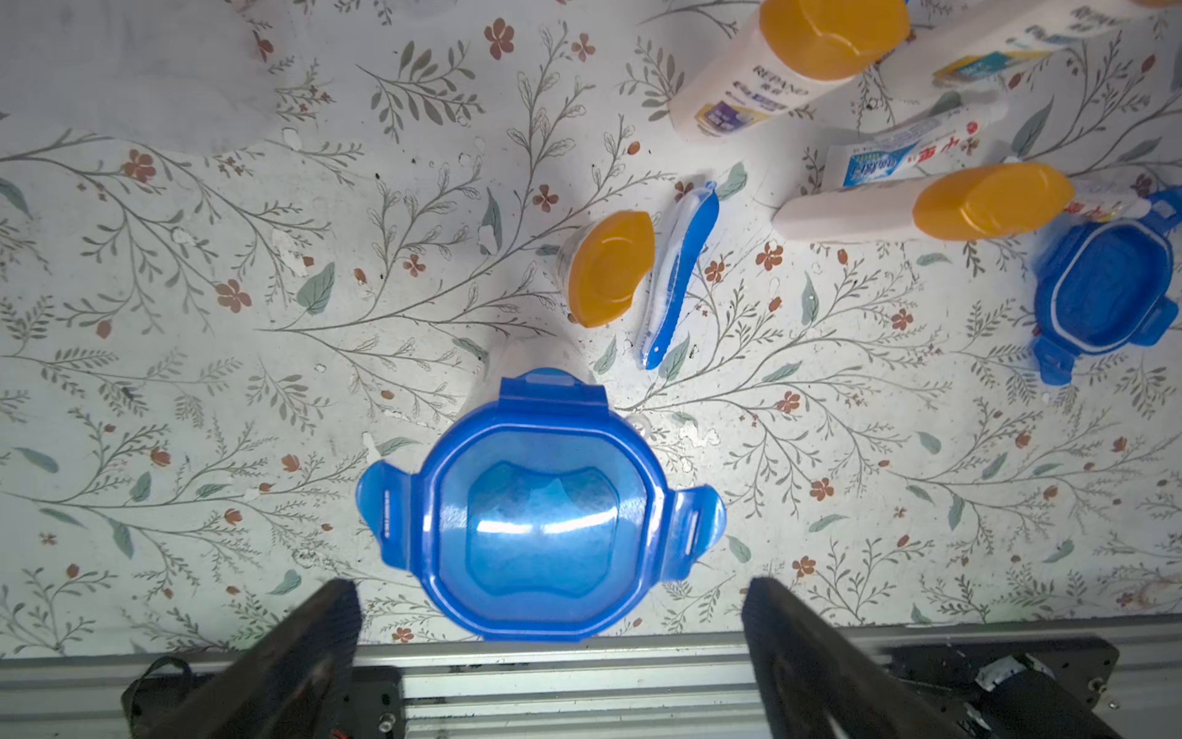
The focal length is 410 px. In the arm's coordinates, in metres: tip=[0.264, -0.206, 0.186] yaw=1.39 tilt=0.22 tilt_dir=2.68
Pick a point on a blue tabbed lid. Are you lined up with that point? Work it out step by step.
Blue tabbed lid: at (541, 505)
Going straight down, the gripper lands at: (556, 516)
Gap right in the image ≈ -0.005 m
Gap up in the image ≈ 0.003 m
Image right, in the arm's axes = (cos(yaw), sin(yaw)) = (cos(1.39), sin(1.39)) = (0.180, 0.984)
Image up, in the arm's axes = (-sin(yaw), cos(yaw)) = (-0.984, 0.180)
Move = gap right × image right + gap up × image up = -0.005 × (0.180, 0.984) + 0.003 × (-0.984, 0.180) = (-0.004, -0.004) m
Goal = tip + move = (0.264, -0.206) + (-0.004, -0.004) = (0.260, -0.210) m
Distance to move = √((-0.004)² + (-0.004)²) = 0.006 m
Lined up (within 0.02 m)? 0.006 < 0.02, so yes
